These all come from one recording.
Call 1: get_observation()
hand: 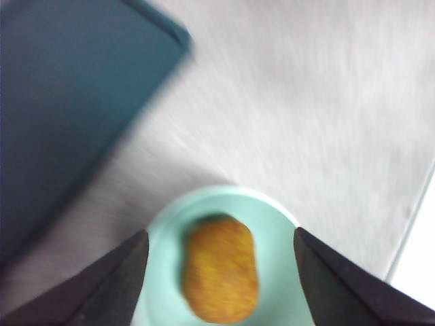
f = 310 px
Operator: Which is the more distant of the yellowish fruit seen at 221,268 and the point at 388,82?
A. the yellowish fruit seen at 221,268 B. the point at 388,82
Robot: B
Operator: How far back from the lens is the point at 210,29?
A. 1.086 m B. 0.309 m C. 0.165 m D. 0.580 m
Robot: B
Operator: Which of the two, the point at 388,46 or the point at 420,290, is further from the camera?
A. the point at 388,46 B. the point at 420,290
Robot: A
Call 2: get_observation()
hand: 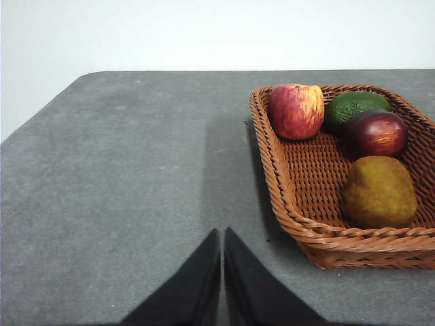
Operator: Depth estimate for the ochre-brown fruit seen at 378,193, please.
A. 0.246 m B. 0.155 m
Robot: A
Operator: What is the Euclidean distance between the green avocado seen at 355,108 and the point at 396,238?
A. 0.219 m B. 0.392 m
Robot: A
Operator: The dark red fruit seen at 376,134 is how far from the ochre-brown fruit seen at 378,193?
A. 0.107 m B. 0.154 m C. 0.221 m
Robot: A
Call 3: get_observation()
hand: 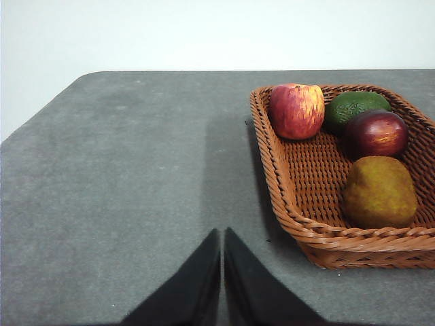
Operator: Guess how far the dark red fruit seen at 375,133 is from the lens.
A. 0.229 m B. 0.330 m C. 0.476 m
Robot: B
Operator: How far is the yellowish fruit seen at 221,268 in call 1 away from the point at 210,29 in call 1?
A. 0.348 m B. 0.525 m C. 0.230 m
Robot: C
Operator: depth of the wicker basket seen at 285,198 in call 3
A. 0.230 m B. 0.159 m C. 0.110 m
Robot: A
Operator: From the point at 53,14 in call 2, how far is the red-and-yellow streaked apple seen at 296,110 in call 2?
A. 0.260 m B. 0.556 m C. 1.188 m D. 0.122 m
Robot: B
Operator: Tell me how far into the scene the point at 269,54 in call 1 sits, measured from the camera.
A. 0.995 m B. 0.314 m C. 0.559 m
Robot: B
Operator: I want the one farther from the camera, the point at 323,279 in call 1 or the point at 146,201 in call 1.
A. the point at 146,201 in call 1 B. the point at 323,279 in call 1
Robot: A
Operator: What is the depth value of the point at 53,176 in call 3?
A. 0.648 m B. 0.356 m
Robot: B
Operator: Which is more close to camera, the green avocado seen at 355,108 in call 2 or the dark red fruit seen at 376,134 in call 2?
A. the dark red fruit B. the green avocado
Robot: A
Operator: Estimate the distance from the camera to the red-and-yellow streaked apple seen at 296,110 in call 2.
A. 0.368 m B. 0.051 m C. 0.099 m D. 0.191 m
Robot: A
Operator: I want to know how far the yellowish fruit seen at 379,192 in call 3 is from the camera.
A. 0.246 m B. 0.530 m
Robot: A
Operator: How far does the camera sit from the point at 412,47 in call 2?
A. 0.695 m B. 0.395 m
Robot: A
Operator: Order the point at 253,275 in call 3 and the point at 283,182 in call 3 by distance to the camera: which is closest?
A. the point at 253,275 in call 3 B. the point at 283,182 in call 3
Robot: A
